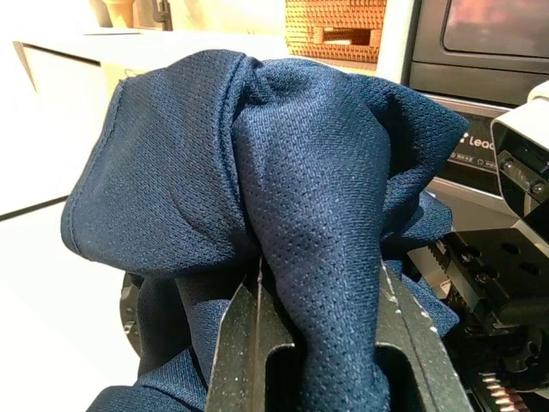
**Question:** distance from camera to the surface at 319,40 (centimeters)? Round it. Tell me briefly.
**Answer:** Maybe 58 cm.

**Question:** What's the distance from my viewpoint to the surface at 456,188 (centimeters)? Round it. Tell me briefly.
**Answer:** Depth: 37 cm.

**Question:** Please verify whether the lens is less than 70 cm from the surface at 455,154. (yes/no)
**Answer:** yes

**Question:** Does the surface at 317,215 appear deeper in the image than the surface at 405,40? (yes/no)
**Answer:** no

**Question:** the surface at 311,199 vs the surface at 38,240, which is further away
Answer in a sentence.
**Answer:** I'd go with the surface at 38,240.

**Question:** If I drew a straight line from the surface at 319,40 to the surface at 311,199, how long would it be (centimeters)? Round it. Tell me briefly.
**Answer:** Roughly 59 cm.

